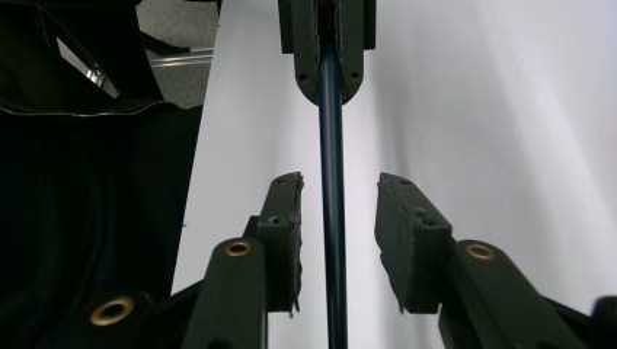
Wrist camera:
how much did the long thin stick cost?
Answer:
can't tell from the photo
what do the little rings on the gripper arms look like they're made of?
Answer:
brass or a similar metal
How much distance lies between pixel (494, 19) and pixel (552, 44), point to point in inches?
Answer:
They're about 2in apart.
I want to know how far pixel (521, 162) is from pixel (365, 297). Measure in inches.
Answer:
6in or so.
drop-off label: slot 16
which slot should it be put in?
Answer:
slot 16
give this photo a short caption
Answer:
gripper jaws around a thin dark rod
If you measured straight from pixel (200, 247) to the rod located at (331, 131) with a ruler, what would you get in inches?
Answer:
approx 6in
